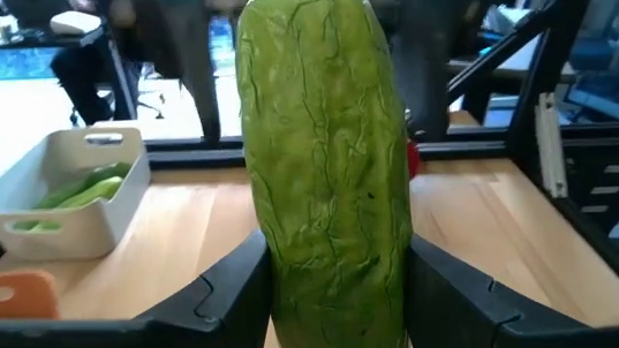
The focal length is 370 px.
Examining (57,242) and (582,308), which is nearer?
(582,308)

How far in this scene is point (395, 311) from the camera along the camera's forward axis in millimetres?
90

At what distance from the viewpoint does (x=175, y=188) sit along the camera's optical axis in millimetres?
542

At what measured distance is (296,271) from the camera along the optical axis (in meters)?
0.088

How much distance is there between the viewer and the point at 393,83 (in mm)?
89

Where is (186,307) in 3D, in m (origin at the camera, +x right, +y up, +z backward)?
(-0.021, -0.022, -0.062)

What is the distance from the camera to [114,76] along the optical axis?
205.3 cm

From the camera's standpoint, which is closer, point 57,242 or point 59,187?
point 57,242

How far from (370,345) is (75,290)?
412 millimetres

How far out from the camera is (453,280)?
0.072 meters

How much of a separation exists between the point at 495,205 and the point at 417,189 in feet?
0.337

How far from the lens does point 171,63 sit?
0.514ft

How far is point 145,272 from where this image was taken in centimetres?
41.3

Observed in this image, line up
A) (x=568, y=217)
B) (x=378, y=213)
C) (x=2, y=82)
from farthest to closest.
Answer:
(x=2, y=82)
(x=568, y=217)
(x=378, y=213)

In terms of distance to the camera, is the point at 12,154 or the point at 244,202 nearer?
the point at 244,202

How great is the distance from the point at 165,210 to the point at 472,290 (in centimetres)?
49.1

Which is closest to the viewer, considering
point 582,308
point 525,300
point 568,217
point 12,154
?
point 525,300

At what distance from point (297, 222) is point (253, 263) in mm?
14

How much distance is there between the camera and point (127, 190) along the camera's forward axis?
1.544 feet

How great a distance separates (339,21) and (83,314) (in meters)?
0.409

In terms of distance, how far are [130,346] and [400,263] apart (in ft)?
0.224

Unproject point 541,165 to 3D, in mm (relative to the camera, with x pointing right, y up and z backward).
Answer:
(343, 13, -553)

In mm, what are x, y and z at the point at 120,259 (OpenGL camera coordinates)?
(-220, -100, -428)
